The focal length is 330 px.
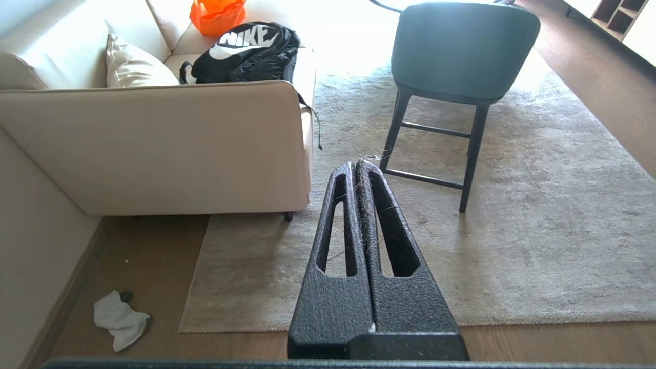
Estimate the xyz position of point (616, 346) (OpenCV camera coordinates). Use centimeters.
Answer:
(90.7, 50.0, 103.1)

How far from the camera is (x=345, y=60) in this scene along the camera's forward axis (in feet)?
7.243

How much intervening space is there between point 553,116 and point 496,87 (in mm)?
1058

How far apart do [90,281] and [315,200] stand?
35.50 inches

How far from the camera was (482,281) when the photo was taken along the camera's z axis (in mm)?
1167

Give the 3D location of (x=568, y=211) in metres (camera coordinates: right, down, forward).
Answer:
(0.994, 0.102, 1.353)

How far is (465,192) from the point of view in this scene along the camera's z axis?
4.304ft

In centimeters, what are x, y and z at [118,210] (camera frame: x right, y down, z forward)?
(-77.3, 8.8, 121.3)

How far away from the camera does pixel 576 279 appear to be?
1171mm

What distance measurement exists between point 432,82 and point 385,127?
72.9 centimetres

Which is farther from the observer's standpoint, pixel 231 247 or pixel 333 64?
pixel 333 64

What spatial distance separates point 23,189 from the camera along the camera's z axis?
996 millimetres

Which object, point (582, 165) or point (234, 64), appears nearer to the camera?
point (234, 64)

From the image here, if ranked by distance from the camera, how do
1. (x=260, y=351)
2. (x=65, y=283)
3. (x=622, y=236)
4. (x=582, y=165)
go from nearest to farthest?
(x=260, y=351), (x=65, y=283), (x=622, y=236), (x=582, y=165)

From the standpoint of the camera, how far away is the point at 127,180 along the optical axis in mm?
1088

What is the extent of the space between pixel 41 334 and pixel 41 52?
0.854 meters

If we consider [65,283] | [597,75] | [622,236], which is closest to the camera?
[65,283]

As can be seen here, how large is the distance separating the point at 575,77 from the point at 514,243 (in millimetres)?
1420

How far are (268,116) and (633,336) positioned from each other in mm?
1327

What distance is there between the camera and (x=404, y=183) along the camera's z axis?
4.873 feet

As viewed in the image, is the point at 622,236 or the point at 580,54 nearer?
the point at 622,236

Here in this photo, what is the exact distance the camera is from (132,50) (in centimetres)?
113.1

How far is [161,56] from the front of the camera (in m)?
1.411
